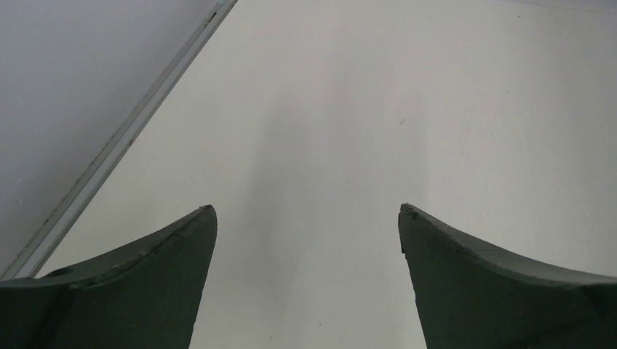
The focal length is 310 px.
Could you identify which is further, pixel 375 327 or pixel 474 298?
pixel 375 327

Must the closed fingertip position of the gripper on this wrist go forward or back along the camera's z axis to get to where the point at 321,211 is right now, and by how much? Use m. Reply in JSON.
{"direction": "forward", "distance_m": 0.101}

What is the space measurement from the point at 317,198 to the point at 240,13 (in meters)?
0.29

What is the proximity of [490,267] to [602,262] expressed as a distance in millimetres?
228

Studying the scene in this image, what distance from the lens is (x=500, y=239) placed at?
0.23 meters

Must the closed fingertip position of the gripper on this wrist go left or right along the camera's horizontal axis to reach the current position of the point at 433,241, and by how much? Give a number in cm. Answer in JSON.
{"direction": "right", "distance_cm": 4.5}

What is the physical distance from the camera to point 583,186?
0.26 metres

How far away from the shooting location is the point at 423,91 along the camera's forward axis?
1.053ft

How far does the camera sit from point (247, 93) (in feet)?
1.06

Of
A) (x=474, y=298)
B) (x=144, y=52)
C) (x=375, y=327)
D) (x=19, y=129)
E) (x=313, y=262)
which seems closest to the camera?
(x=474, y=298)

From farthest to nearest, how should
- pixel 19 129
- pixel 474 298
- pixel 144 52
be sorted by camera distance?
pixel 144 52
pixel 19 129
pixel 474 298

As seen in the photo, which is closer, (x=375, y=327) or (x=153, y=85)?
(x=375, y=327)

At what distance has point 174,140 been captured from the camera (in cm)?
29.2

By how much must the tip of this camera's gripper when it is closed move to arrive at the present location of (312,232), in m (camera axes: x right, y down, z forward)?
(0.004, 0.026, 0.092)

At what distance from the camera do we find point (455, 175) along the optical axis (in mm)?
266

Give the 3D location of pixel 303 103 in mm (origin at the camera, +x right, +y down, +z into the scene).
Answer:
(-6, -73, 315)

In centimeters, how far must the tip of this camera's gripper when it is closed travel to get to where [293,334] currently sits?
10.2

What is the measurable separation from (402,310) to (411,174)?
11.1cm

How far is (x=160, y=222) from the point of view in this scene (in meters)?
0.25

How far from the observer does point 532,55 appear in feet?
1.15

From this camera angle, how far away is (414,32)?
0.38m

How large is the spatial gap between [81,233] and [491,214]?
0.32 meters

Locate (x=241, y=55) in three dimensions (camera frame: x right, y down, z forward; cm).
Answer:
(-7.9, -13.8, 35.8)

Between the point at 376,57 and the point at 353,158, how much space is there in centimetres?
14.5

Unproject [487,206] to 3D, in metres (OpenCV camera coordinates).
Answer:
(0.143, 0.024, 0.250)

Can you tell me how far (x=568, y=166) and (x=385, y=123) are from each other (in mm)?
161
